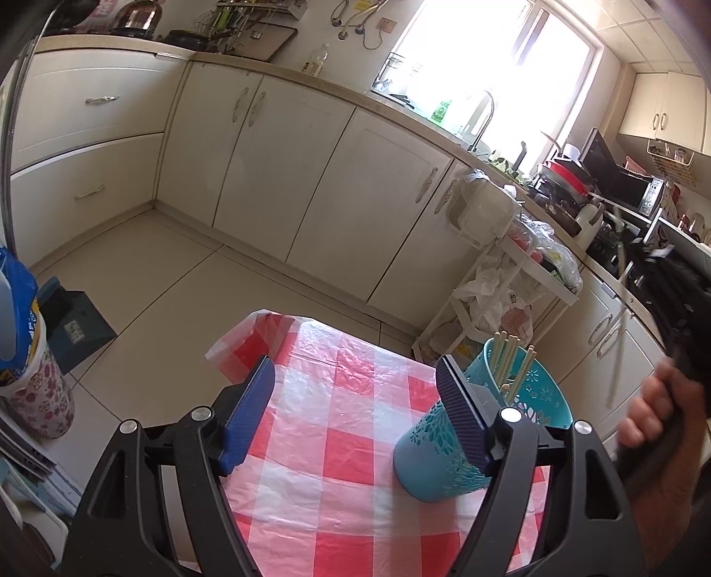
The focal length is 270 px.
teal perforated utensil holder pixel = (440, 447)
cream cabinets position in the image = (337, 177)
pixel of the red-and-white checked tablecloth = (329, 426)
